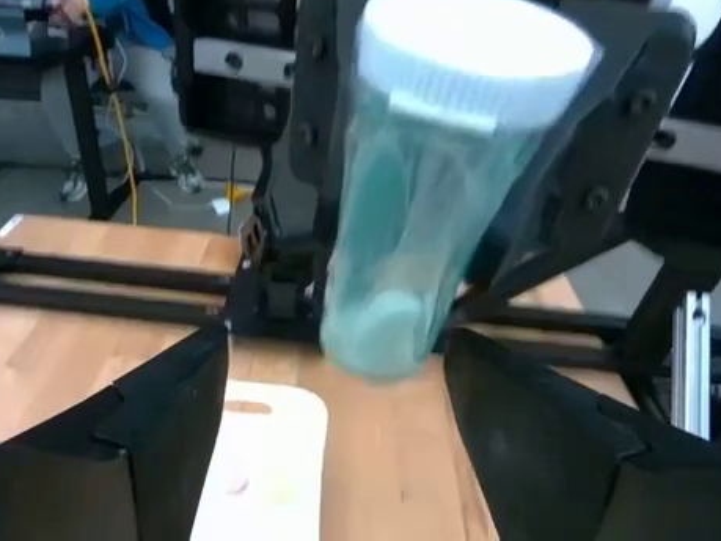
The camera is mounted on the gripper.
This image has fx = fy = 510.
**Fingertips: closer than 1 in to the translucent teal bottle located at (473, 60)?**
No

